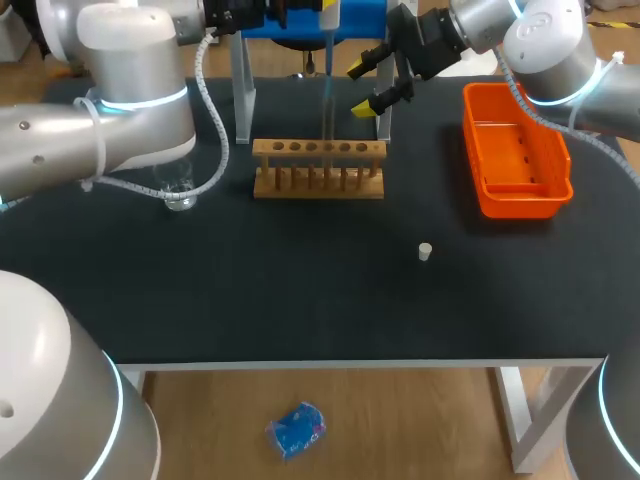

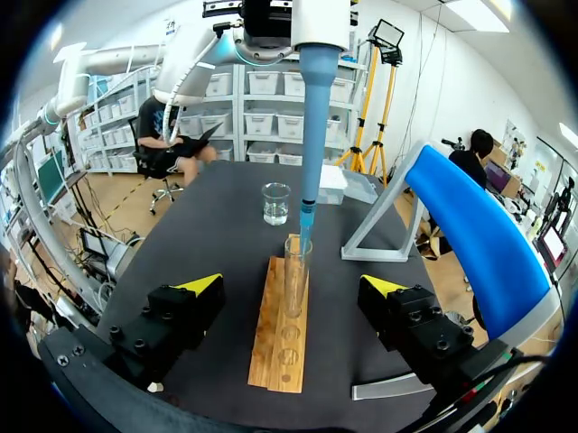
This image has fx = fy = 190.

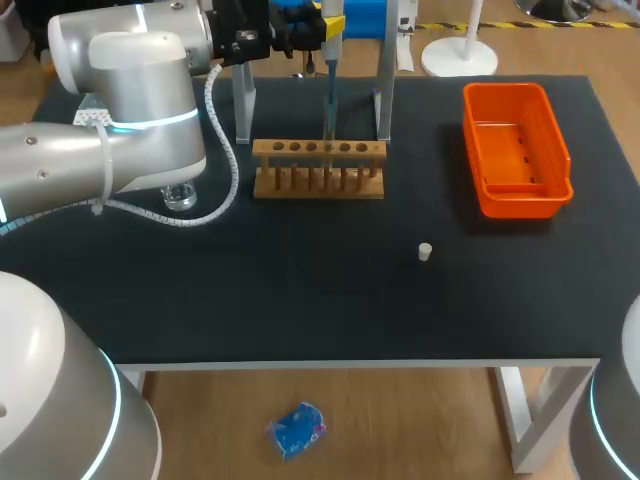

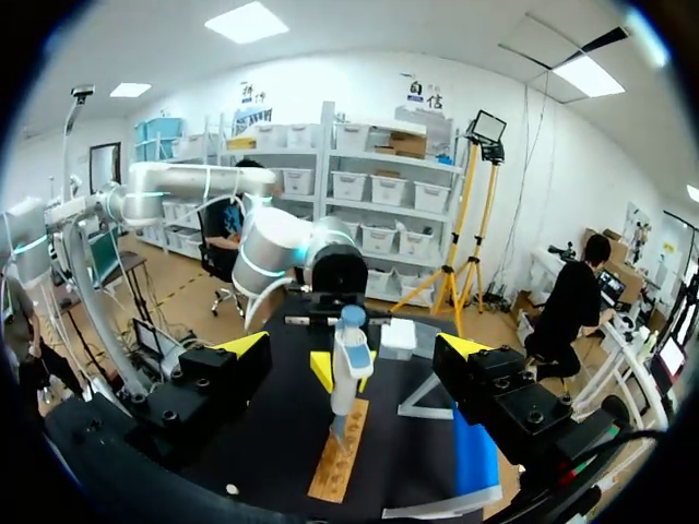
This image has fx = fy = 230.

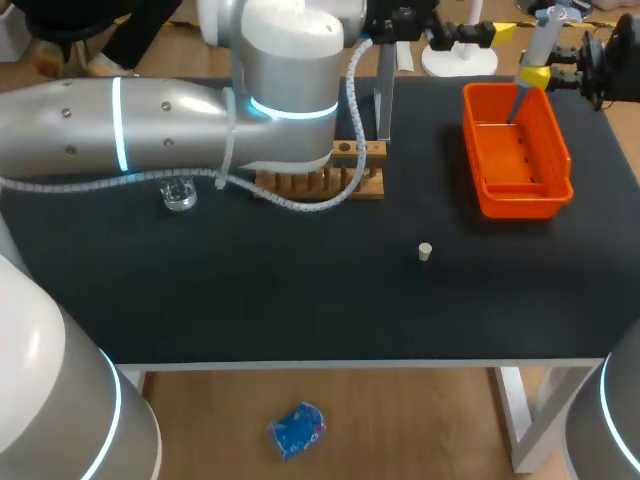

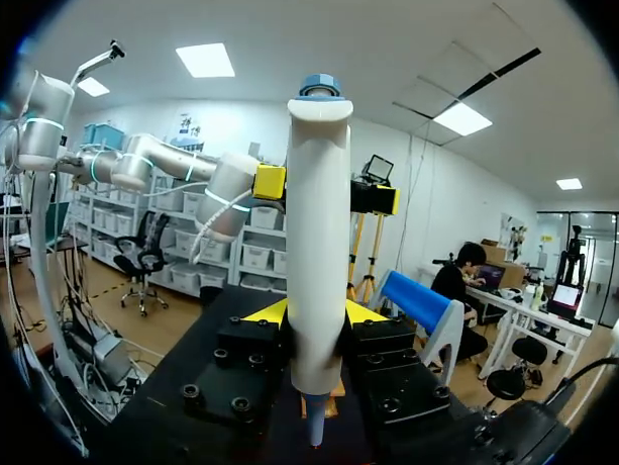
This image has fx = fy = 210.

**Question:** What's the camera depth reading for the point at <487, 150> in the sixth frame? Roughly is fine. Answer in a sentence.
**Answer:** The camera is separated from the point at <487, 150> in the sixth frame by 2.2 meters.

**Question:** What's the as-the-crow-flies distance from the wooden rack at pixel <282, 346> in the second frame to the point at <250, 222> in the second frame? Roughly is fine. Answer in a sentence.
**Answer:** distance from the wooden rack at pixel <282, 346> in the second frame to the point at <250, 222> in the second frame is roughly 0.3 meters

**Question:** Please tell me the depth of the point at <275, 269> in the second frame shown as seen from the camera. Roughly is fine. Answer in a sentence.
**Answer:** The camera depth at the point at <275, 269> in the second frame shown is 0.3 meters.

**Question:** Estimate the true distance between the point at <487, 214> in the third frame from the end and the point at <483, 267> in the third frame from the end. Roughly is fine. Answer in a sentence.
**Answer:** The 3D distance between the point at <487, 214> in the third frame from the end and the point at <483, 267> in the third frame from the end comes to 0.8 meters.

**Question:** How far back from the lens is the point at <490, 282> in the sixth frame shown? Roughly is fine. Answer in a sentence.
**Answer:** The range from the camera to the point at <490, 282> in the sixth frame shown is 1.5 meters.

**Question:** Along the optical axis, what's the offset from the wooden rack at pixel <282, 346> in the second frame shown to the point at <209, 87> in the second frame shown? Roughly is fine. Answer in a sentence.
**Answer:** The extra depth of the point at <209, 87> in the second frame shown over the wooden rack at pixel <282, 346> in the second frame shown is 1.3 meters.

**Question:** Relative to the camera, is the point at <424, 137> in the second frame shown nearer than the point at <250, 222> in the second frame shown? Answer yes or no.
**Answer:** no

